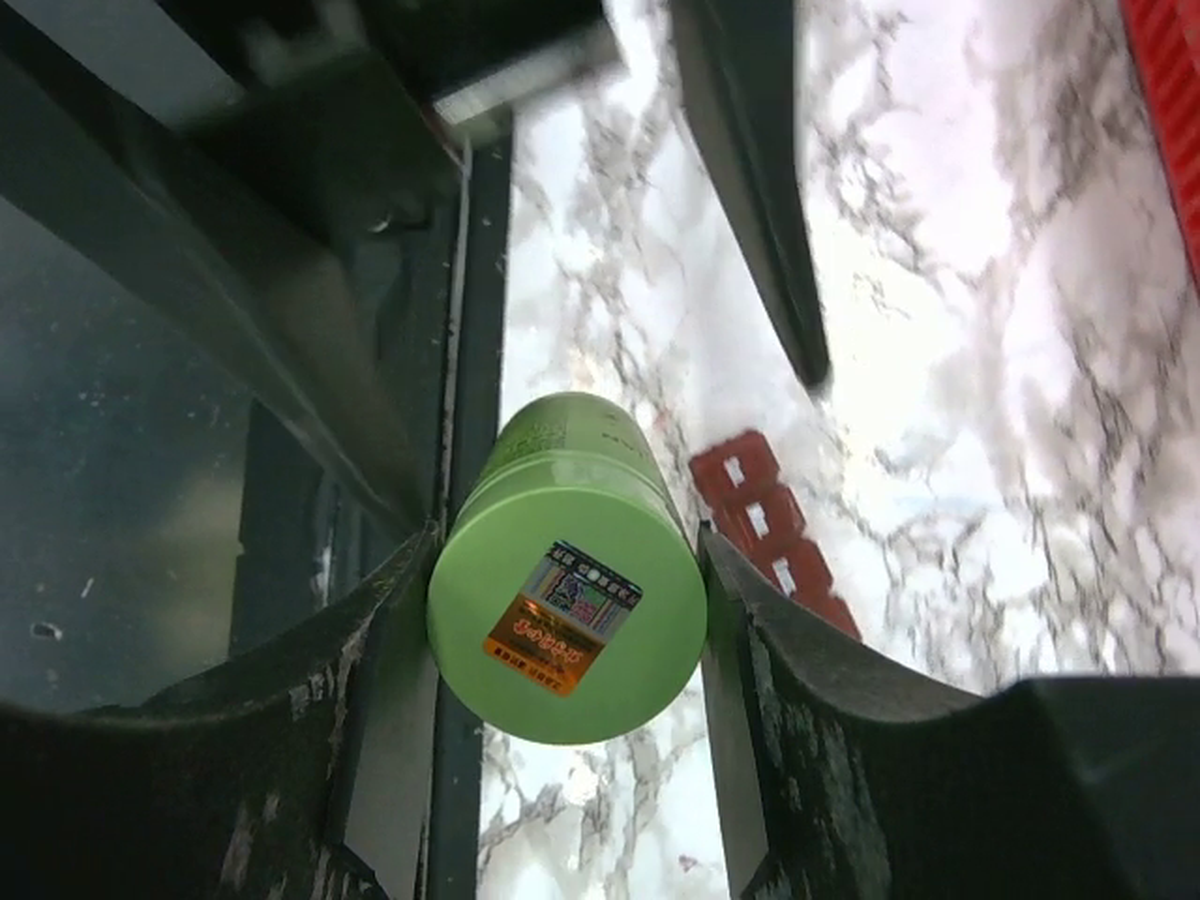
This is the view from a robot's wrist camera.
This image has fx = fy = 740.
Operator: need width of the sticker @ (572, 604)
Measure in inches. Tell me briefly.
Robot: The sticker @ (572, 604): about 0.7 in.
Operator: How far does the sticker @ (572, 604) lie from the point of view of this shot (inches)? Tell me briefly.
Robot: Depth: 4.9 in.
